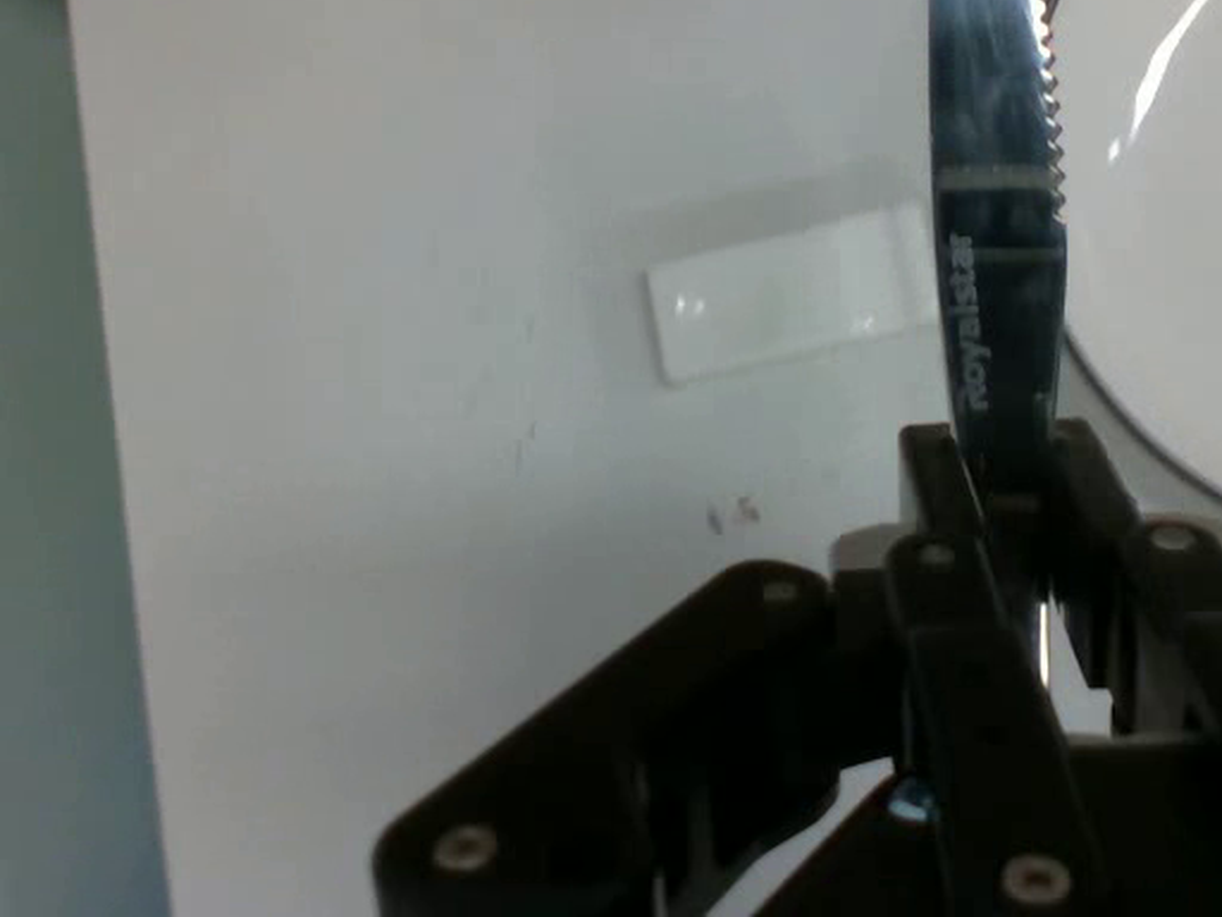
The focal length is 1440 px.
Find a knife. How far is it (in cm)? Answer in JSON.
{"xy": [998, 235], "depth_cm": 18.0}
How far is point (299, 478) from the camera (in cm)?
40.2
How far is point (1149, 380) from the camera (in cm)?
34.3
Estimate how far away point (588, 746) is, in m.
0.119
